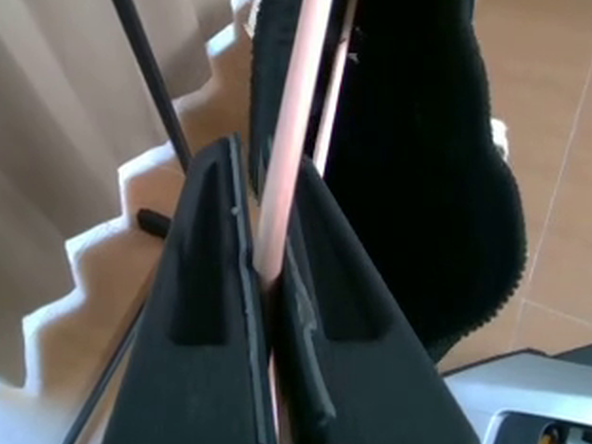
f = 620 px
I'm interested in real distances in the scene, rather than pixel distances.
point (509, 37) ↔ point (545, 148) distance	0.31 meters
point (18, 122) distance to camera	0.92 meters
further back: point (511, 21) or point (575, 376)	Point (511, 21)
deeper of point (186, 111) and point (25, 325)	Point (186, 111)
